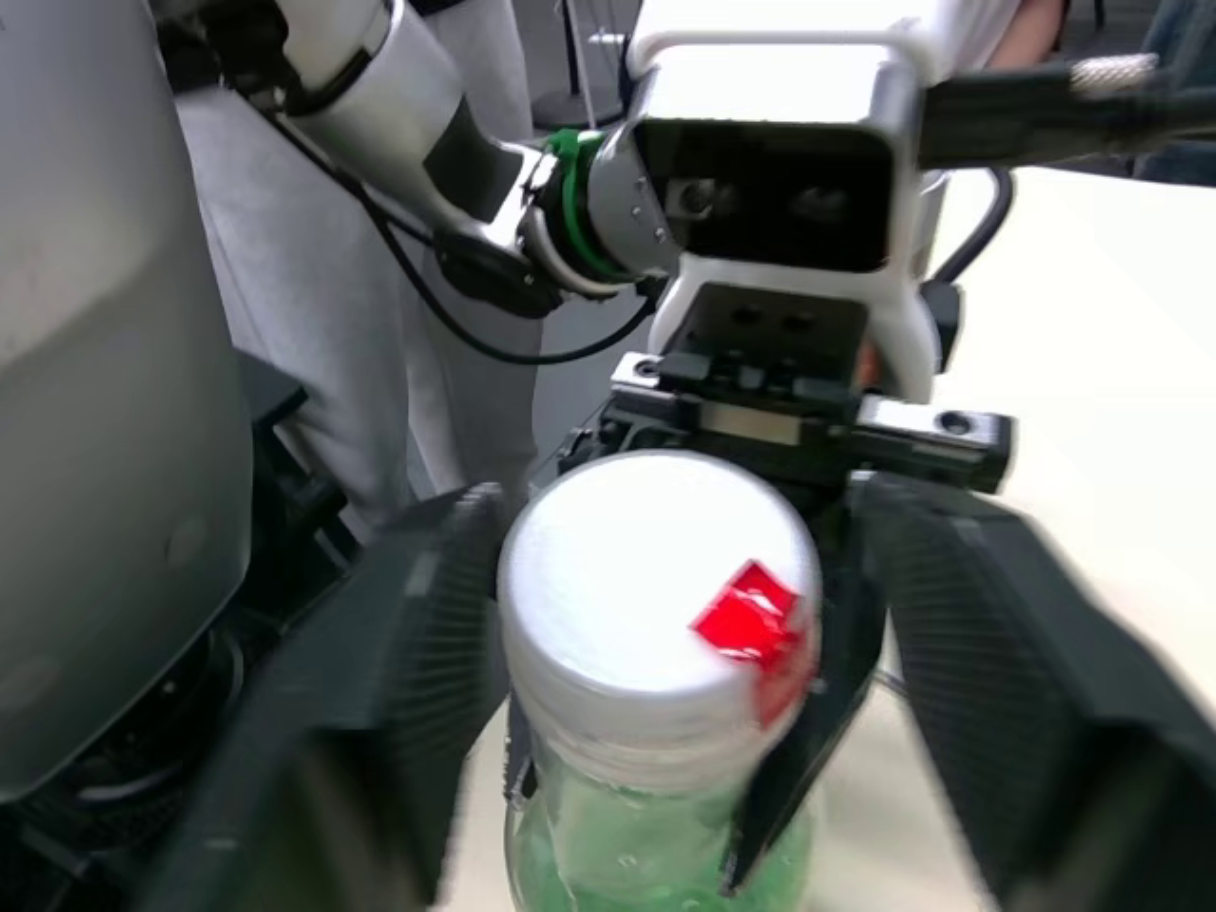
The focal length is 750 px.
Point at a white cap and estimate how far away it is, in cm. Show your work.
Pixel: (618, 559)
Edge pixels: (659, 451), (659, 789)
Size in the image = 789 - 451 = 338 px
Actual size ≈ 4.1 cm
Depth = focal length · actual size / size in the image = 750 · 4.1 / 338 = 9.1 cm
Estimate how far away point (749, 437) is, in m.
0.141
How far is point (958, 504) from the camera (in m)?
0.082
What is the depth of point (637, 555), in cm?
8.7
